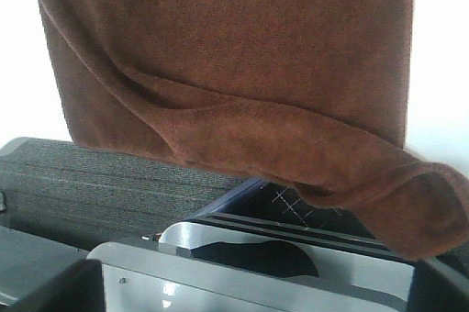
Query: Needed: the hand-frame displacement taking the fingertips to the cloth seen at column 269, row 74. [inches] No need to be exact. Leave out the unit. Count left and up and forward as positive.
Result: -1, 1, 8
